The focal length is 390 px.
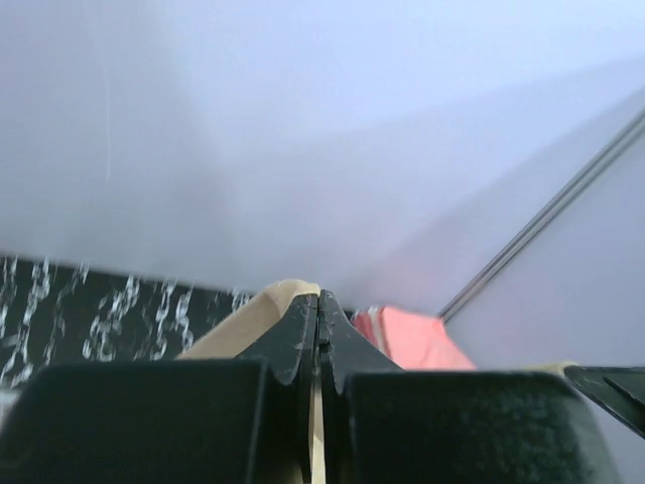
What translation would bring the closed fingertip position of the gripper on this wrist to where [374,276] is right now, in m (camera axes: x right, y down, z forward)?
(0.133, 0.061, 0.878)

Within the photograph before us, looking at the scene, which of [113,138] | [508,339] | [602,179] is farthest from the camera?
[508,339]

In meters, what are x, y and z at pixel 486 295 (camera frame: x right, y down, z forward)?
(0.453, 0.140, 1.093)

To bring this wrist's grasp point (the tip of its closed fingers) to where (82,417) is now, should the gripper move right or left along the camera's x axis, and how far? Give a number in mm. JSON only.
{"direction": "left", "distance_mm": 18}

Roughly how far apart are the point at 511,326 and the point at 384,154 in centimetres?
58.6

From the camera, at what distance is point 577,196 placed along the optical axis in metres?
0.917

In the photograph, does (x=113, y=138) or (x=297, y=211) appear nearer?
(x=113, y=138)

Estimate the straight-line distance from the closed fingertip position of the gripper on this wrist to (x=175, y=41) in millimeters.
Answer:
547

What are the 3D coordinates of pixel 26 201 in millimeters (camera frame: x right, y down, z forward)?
(-515, -77, 673)

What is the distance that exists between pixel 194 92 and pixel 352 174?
0.327 meters

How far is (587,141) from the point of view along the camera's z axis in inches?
33.09

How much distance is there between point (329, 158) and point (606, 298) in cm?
66.0

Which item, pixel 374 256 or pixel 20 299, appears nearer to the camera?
pixel 20 299

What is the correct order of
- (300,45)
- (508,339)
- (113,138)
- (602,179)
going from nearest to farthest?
(300,45) → (113,138) → (602,179) → (508,339)

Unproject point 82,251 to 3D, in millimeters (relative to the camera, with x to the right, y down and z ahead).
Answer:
(-480, 11, 773)

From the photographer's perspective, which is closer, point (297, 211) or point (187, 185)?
point (187, 185)

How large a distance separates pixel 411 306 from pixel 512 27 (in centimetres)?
75.2

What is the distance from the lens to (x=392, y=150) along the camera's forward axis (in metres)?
0.760

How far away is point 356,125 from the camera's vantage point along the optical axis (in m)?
0.706

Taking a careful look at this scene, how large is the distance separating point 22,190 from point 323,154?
51.9 centimetres

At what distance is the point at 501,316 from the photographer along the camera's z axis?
104.2 cm

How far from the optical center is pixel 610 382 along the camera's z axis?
378 mm

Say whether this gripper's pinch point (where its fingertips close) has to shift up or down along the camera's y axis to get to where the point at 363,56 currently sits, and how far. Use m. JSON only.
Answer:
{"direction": "up", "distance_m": 0.319}

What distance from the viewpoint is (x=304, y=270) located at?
0.954m

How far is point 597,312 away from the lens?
84.1cm

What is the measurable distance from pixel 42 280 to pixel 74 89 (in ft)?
1.243

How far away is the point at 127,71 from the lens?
0.565 metres
